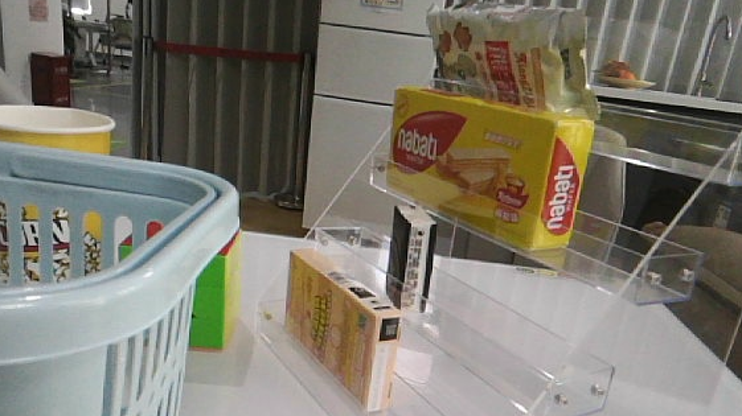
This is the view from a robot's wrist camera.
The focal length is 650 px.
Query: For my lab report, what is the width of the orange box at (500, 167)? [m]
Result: approximately 0.092 m
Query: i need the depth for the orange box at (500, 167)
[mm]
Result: approximately 471 mm
